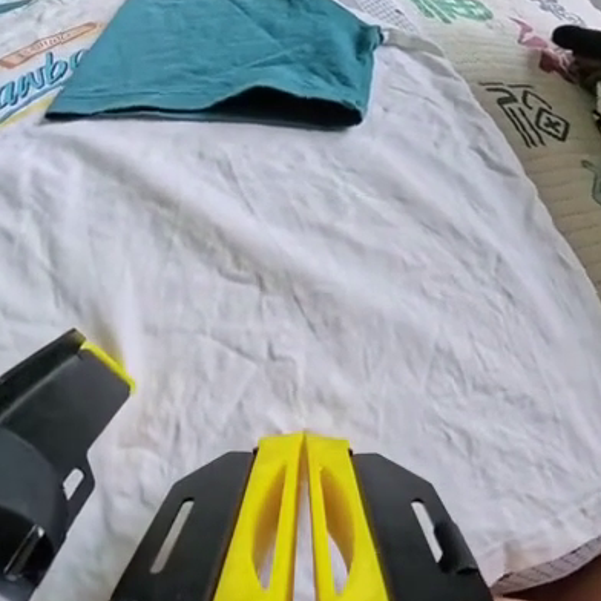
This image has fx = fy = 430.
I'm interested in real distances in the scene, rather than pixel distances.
Operator: Checking: how far is the spot at pixel x=518, y=540 from the spot at pixel x=120, y=353?
Robot: 24.4 centimetres
Operator: Between the spot at pixel x=3, y=299 and the spot at pixel x=518, y=540, which is at greater depth?
Robot: the spot at pixel x=3, y=299
Operator: The spot at pixel x=468, y=448 vs the spot at pixel x=48, y=232: is the first one nearer the camera? True or false?
Robot: true
